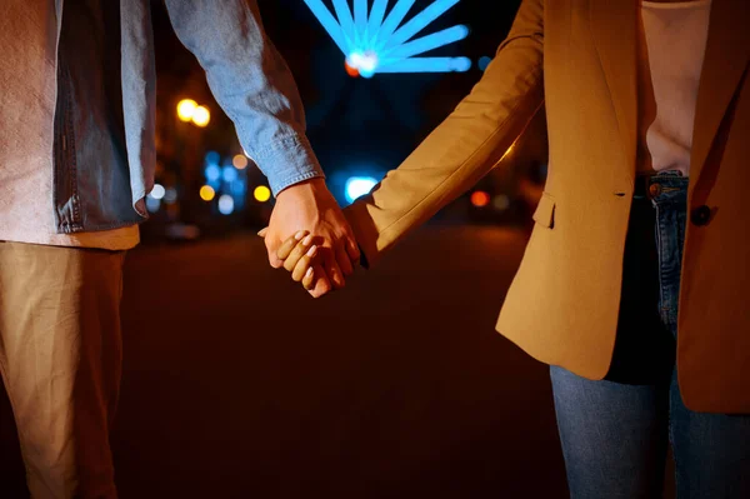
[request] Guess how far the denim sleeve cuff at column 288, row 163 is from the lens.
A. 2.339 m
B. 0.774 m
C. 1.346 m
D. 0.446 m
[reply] C
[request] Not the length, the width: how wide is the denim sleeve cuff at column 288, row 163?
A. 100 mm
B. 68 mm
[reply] A
